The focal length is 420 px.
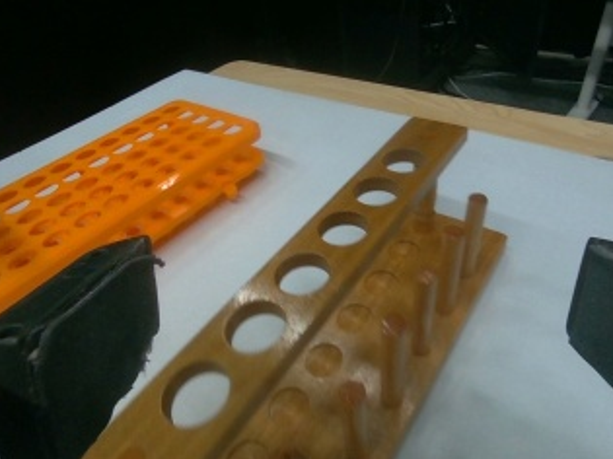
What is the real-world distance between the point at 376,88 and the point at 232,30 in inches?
46.68

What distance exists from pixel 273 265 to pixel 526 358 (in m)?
0.145

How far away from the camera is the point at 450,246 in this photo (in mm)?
195

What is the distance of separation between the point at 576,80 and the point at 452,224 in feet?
6.203

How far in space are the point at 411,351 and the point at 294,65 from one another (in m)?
1.571

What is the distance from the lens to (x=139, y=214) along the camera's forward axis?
0.297 meters

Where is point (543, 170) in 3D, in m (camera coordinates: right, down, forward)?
(0.190, -0.048, 0.332)

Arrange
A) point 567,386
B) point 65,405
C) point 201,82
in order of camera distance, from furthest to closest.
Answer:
1. point 201,82
2. point 567,386
3. point 65,405

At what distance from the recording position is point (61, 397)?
6.1cm

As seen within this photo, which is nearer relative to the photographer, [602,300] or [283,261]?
[602,300]

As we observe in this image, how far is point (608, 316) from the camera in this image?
0.244ft

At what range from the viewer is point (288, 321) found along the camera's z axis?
0.509 feet

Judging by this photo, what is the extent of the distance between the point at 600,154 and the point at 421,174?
0.858 ft

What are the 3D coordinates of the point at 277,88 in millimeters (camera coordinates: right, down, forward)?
(-36, -176, 528)

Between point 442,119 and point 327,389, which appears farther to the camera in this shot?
point 442,119

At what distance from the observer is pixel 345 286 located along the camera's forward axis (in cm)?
16.8

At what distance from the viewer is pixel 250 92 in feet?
1.749

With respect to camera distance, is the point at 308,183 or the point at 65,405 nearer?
the point at 65,405

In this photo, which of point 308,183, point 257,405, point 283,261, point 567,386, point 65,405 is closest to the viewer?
point 65,405

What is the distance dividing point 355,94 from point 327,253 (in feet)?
1.306

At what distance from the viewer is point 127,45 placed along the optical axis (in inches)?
47.42

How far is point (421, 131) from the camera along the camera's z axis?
0.241 m

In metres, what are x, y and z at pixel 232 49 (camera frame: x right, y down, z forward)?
(-0.269, -0.659, 1.551)
